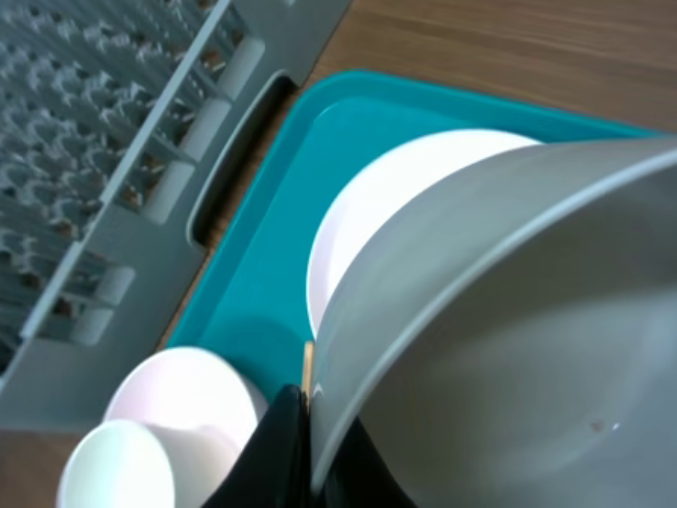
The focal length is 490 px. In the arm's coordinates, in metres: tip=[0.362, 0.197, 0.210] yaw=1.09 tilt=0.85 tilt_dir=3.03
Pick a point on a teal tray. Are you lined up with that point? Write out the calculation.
Teal tray: at (362, 112)
Going straight down, the gripper lands at: (455, 414)
Offset right in the picture ~ -0.048 m
Offset up in the picture ~ 0.217 m
Picture right, in the arm's axes = (cos(yaw), sin(yaw)) = (cos(1.09), sin(1.09)) = (0.462, 0.887)
Picture up, in the arm's axes = (-sin(yaw), cos(yaw)) = (-0.887, 0.462)
Move = offset right * picture right + offset up * picture up = -0.048 * (0.462, 0.887) + 0.217 * (-0.887, 0.462) = (-0.215, 0.058) m
Target = tip + move = (0.362, 0.197) + (-0.215, 0.058) = (0.147, 0.255) m
Distance to move = sqrt((-0.215)**2 + 0.058**2) = 0.223 m
Lined up (within 0.02 m)? 0.223 >= 0.02, so no
